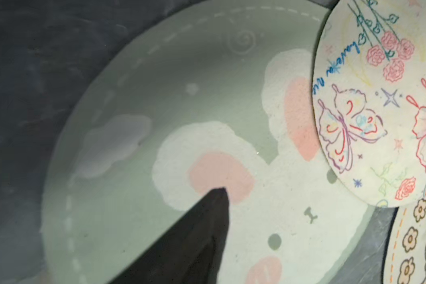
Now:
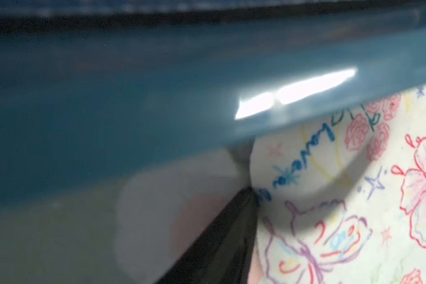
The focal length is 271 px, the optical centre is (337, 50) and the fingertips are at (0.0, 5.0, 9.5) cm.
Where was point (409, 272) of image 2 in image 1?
[409, 177]
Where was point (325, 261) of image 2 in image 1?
[352, 131]
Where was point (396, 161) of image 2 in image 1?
[411, 93]
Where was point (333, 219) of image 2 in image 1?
[357, 103]
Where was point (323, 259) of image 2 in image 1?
[351, 129]
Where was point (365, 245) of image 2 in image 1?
[381, 139]
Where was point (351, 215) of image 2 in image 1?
[370, 108]
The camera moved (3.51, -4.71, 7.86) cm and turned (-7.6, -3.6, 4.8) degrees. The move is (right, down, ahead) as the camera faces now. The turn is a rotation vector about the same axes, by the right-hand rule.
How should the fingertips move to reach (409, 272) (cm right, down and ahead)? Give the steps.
Same point in image 1: (409, 177)
Lens distortion: small
Corrected for the turn = (409, 177) rotated by (7.6, 3.6, -4.8) degrees = (432, 131)
Parallax in y = 131 - 272 = -141 px
Pixels from centre = 131 - 50 = 81 px
Depth = (focal length × move down - pixels from centre × move ahead) / parallax = (271 × (-4.71) - 81 × 7.86) / (-141) = (-1276.41 - 636.66) / (-141) = -1913.07 / (-141) = 13.6 cm
Right of the camera ≈ 3.6 cm
Down from the camera ≈ 10.4 cm
Offset = (right, down, depth) - fingertips = (3.6, 10.4, 13.6) - (0.0, 5.0, 9.5) = (3.6, 5.4, 4.1) cm
Between the fingers? no
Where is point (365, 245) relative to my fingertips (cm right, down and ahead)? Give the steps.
Same point in image 1: (381, 139)
Lens distortion: small
Corrected for the turn = (381, 139) rotated by (7.6, 3.6, -4.8) degrees = (403, 97)
Parallax in y = 97 - 245 = -148 px
Pixels from centre = 97 - 50 = 47 px
Depth = (focal length × move down - pixels from centre × move ahead) / parallax = (271 × (-4.71) - 47 × 7.86) / (-148) = (-1276.41 - 369.42) / (-148) = -1645.83 / (-148) = 11.1 cm
Right of the camera ≈ 1.1 cm
Down from the camera ≈ 7.5 cm
Offset = (right, down, depth) - fingertips = (1.1, 7.5, 11.1) - (0.0, 5.0, 9.5) = (1.1, 2.5, 1.6) cm
Between the fingers? no
